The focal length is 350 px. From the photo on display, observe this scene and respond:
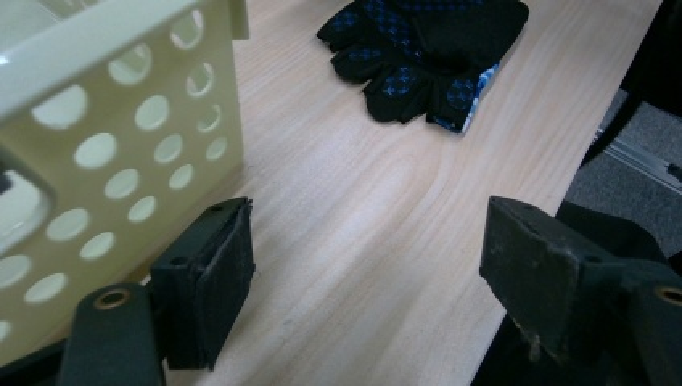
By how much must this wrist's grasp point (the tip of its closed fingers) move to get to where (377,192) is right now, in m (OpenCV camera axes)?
(0.005, -0.008, 0.030)

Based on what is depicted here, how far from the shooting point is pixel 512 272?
0.269 ft

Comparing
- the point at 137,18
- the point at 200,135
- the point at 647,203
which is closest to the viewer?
the point at 137,18

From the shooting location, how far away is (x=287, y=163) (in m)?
0.145

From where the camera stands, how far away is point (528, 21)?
0.223 meters

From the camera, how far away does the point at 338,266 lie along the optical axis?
12.6 centimetres

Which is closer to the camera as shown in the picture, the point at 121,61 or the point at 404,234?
the point at 121,61

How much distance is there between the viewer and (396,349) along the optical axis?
4.54 inches

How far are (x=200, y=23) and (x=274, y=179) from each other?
70 millimetres

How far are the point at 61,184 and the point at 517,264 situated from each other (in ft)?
0.335

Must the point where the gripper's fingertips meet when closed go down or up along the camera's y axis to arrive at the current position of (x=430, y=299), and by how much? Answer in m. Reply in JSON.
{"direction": "down", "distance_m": 0.031}

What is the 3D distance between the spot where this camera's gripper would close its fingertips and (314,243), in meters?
0.027

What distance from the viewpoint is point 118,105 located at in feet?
0.240

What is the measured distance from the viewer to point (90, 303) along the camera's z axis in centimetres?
6.1

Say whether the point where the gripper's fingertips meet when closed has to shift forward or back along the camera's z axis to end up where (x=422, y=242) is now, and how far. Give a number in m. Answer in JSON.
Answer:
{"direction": "forward", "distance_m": 0.022}

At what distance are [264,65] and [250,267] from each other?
0.114 metres

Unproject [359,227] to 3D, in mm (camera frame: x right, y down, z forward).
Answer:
(7, 13, 135)

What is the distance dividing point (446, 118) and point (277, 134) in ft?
0.252

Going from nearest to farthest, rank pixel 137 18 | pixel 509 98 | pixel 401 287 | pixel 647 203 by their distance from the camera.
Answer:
pixel 137 18
pixel 401 287
pixel 509 98
pixel 647 203

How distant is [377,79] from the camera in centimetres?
16.7

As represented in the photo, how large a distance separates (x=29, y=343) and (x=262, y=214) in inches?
3.01

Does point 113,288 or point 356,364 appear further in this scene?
point 356,364

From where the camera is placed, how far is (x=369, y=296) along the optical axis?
0.402ft

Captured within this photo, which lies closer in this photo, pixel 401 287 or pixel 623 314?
pixel 623 314

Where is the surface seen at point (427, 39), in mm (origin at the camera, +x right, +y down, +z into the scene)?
(43, -78, 175)

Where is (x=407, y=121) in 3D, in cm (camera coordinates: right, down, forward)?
(3.1, -3.4, 16.5)
